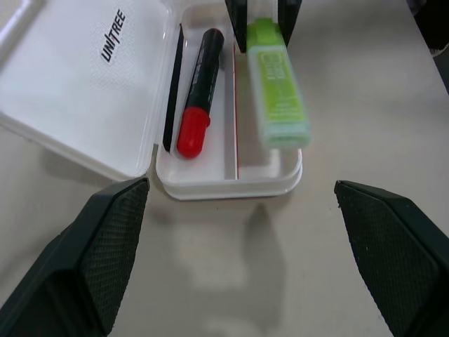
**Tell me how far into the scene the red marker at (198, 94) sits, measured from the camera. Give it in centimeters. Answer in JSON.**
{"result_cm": 18.8}

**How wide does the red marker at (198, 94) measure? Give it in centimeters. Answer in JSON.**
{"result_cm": 1.6}

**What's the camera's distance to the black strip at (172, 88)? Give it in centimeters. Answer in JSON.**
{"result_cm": 20.2}

